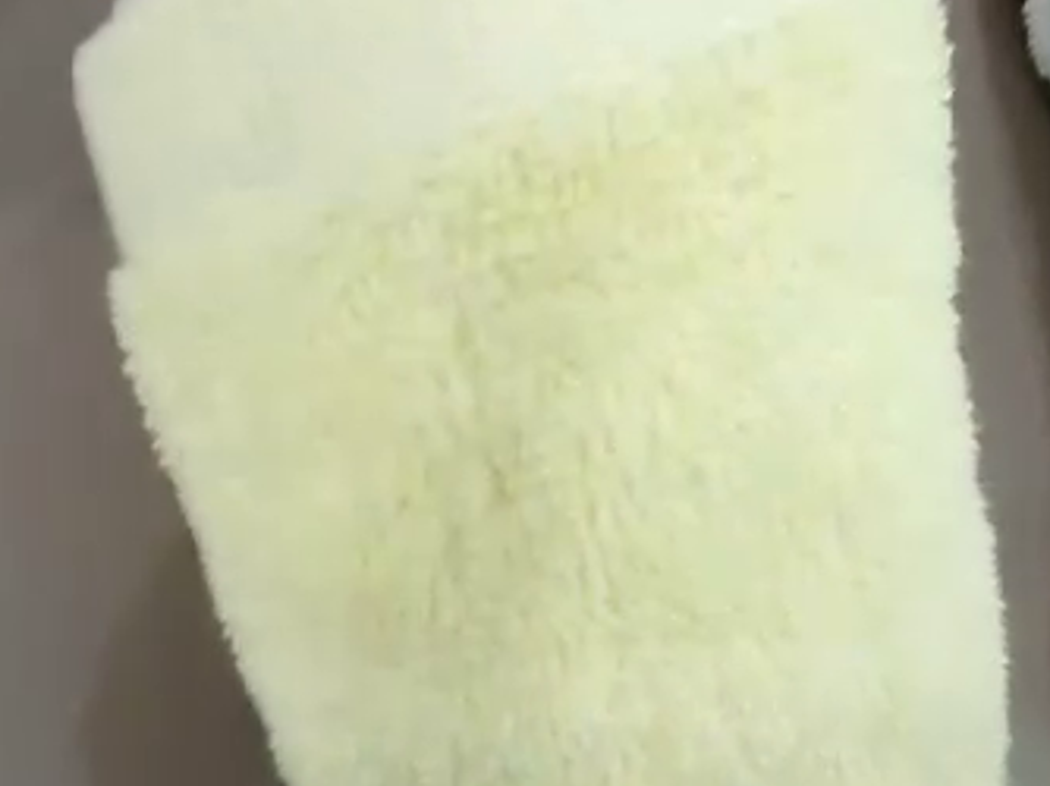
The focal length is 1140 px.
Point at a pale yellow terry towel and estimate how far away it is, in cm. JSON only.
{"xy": [520, 158], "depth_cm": 7.3}
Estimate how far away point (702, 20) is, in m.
0.074
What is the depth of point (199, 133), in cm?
7.6
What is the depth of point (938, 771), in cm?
9.1
